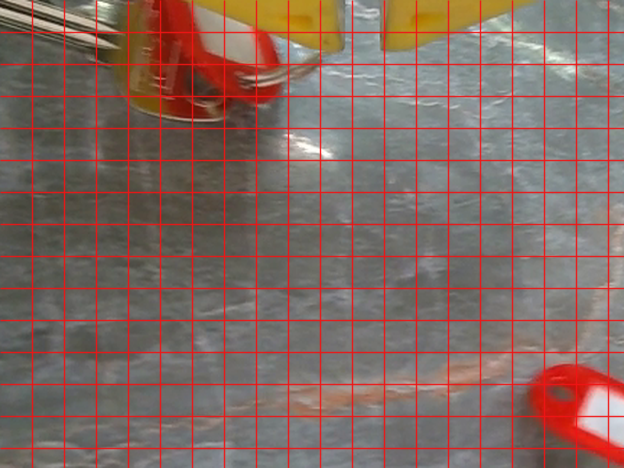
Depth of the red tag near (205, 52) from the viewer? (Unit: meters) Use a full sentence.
Looking through the camera, the red tag near (205, 52) is about 0.101 meters away.
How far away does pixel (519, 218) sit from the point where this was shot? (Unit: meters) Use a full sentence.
The distance between the lens and pixel (519, 218) is 0.132 meters.
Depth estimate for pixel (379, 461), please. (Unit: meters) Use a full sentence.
From the lens, pixel (379, 461) is about 0.107 meters away.
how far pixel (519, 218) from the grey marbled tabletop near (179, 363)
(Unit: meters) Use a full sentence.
The segment joining pixel (519, 218) and the grey marbled tabletop near (179, 363) has a length of 0.084 meters.
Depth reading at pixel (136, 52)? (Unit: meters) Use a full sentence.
In this image, the depth of pixel (136, 52) is roughly 0.102 meters.
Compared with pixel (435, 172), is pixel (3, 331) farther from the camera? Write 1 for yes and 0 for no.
0
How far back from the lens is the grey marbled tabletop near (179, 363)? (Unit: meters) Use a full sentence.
The distance from the camera to the grey marbled tabletop near (179, 363) comes out to 0.097 meters.
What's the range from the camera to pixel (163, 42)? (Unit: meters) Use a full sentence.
Seen from the camera, pixel (163, 42) lies at a depth of 0.103 meters.
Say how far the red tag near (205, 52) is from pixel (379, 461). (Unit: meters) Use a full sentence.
The red tag near (205, 52) and pixel (379, 461) sit about 0.082 meters from each other.
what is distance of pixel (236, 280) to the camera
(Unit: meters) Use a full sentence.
Pixel (236, 280) has a depth from the camera of 0.104 meters.
